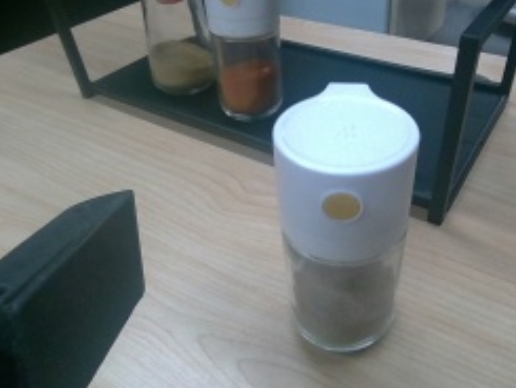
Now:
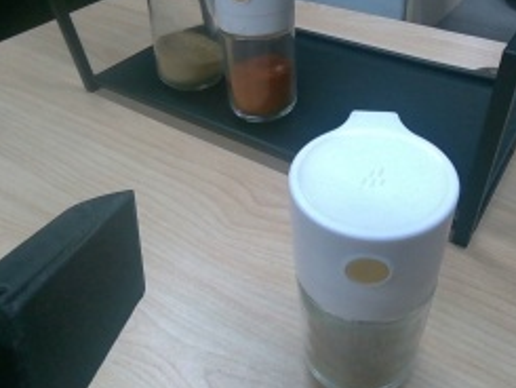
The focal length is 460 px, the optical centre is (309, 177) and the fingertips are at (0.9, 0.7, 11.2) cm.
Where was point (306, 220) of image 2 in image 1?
[288, 163]
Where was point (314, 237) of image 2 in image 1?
[296, 178]
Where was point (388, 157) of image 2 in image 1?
[359, 115]
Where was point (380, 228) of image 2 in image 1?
[350, 166]
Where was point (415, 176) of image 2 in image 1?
[382, 128]
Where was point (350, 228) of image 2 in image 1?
[326, 167]
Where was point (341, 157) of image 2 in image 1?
[319, 116]
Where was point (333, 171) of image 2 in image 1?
[312, 127]
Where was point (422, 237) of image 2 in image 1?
[386, 173]
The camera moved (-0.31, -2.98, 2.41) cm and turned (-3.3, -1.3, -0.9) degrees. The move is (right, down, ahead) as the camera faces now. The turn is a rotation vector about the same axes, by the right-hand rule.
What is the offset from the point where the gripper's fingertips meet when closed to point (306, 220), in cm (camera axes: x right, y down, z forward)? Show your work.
Match in image 1: (288, 163)
Lens distortion: small
Corrected for the turn = (288, 163) rotated by (3.3, 1.3, 0.9) degrees = (299, 136)
Disparity in y = 136 - 220 = -84 px
Pixels from centre = 136 - 177 = -41 px
Depth = (focal length * move down - pixels from centre * move ahead) / disparity = (460 * (-2.98) - (-41) * 2.41) / (-84) = (-1370.8 - (-98.81)) / (-84) = -1271.99 / (-84) = 15.1 cm
Right of the camera = (x - centre x) * depth / focal length = (306 - 309) * 15.1 / 460 = -0.1 cm
Down from the camera = (y - centre y) * depth / focal length = (220 - 177) * 15.1 / 460 = 1.4 cm
From the fingertips = (right, down, depth) - fingertips = (-0.1, 1.4, 15.1) - (0.9, 0.7, 11.2) = (-1.0, 0.7, 3.9) cm
If I closed now, would that point be between the fingertips? no
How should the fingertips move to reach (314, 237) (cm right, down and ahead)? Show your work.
Match in image 1: (296, 178)
Lens distortion: small
Corrected for the turn = (296, 178) rotated by (3.3, 1.3, 0.9) degrees = (307, 151)
Disparity in y = 151 - 237 = -86 px
Pixels from centre = 151 - 177 = -26 px
Depth = (focal length * move down - pixels from centre * move ahead) / disparity = (460 * (-2.98) - (-26) * 2.41) / (-86) = (-1370.8 - (-62.66)) / (-86) = -1308.14 / (-86) = 15.2 cm
Right of the camera = (x - centre x) * depth / focal length = (314 - 309) * 15.2 / 460 = 0.2 cm
Down from the camera = (y - centre y) * depth / focal length = (237 - 177) * 15.2 / 460 = 2.0 cm
From the fingertips = (right, down, depth) - fingertips = (0.2, 2.0, 15.2) - (0.9, 0.7, 11.2) = (-0.7, 1.3, 4.0) cm
If I closed now, would that point be between the fingertips? no
